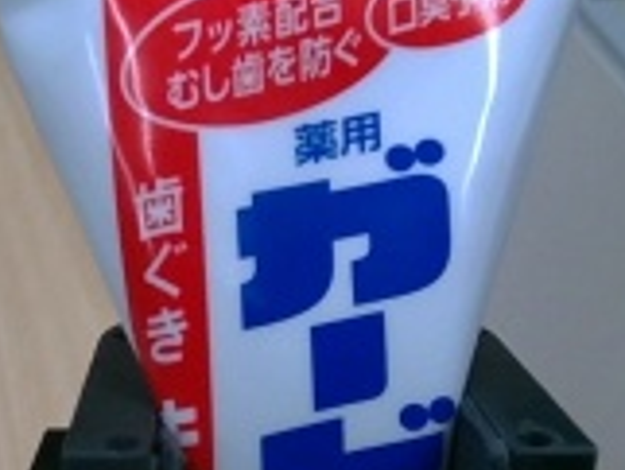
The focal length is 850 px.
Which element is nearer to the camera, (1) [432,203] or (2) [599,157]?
(1) [432,203]

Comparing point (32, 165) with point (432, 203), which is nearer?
point (432, 203)

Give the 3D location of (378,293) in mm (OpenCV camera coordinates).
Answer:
(6, 5, 76)

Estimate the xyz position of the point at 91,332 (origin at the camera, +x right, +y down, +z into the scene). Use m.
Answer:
(-0.068, 0.030, 0.252)

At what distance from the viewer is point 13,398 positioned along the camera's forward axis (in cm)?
23.1

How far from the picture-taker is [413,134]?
0.073 m

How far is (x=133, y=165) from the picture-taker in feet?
0.229

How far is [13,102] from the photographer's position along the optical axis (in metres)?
0.317

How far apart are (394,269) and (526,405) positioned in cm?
1.9

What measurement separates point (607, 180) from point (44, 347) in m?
0.160

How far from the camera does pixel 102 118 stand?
69mm

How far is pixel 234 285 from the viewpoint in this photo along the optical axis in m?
0.073

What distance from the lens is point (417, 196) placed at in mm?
75

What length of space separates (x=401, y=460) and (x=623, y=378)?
0.124 metres

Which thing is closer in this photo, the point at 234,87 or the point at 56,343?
the point at 234,87

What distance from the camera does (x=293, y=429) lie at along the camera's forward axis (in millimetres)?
77

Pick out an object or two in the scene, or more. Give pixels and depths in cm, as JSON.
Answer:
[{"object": "white toothpaste tube", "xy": [335, 262], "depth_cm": 7.4}]

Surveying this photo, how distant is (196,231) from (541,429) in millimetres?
36
